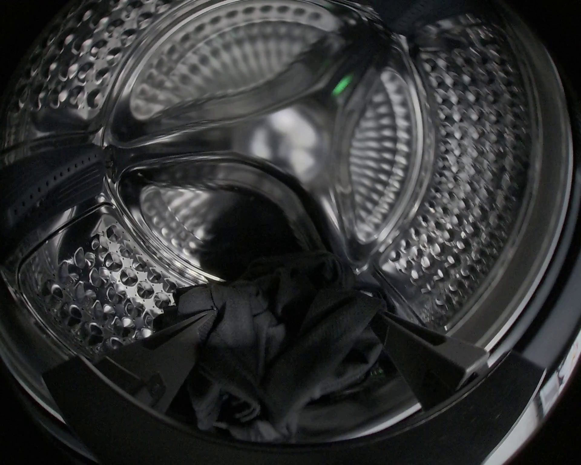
the spot at pixel <318, 230> observed depth:
21.2 cm
the spot at pixel <326, 102> to the spot at pixel <307, 196> straight line:
10.9 cm
depth reading for the spot at pixel <151, 219>:
17.4 cm
dist the spot at pixel <318, 230> to the spot at pixel <151, 219>:
23.4 cm
camera-to-spot at pixel <307, 196> distance:
18.9 cm
the spot at pixel <359, 219> or the spot at pixel <326, 102> in front:
The spot at pixel <326, 102>
3D dist the spot at pixel <356, 215> to the spot at pixel <166, 215>:
27.6 cm
